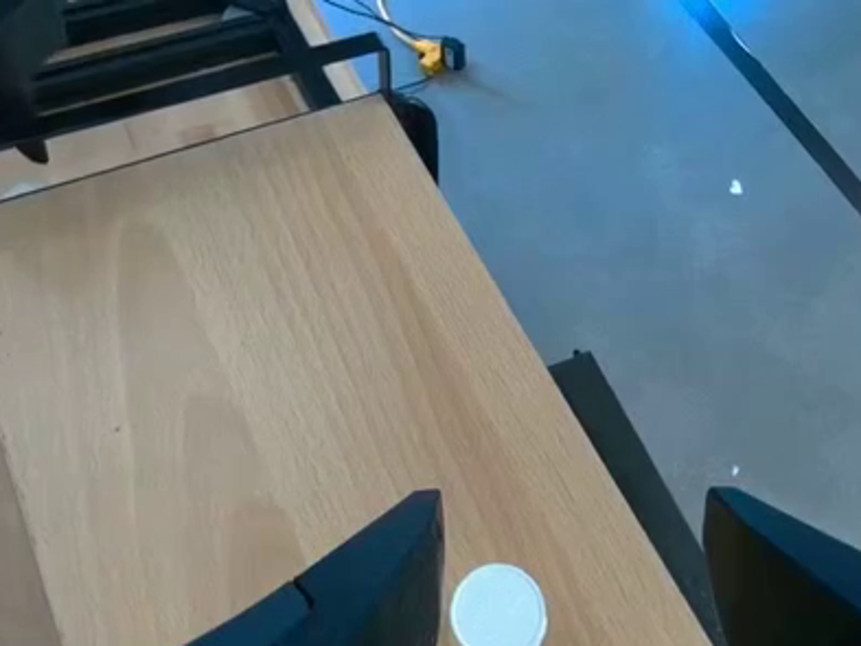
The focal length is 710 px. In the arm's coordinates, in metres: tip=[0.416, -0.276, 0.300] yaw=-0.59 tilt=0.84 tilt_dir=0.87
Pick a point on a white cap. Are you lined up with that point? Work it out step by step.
White cap: at (496, 603)
Spot straight below the gripper: (515, 621)
Offset right in the picture ~ -0.005 m
Offset up in the picture ~ 0.004 m
Picture right, in the arm's axes = (cos(yaw), sin(yaw)) = (cos(-0.59), sin(-0.59)) = (0.831, -0.556)
Picture up, in the arm's axes = (-sin(yaw), cos(yaw)) = (0.556, 0.831)
Move = offset right * picture right + offset up * picture up = -0.005 * (0.831, -0.556) + 0.004 * (0.556, 0.831) = (-0.002, 0.006) m
New position = tip + move = (0.416, -0.276) + (-0.002, 0.006) = (0.414, -0.270) m
Length of the move = sqrt((-0.002)**2 + 0.006**2) = 0.006 m
Lined up (within 0.02 m)? 0.006 < 0.02, so yes
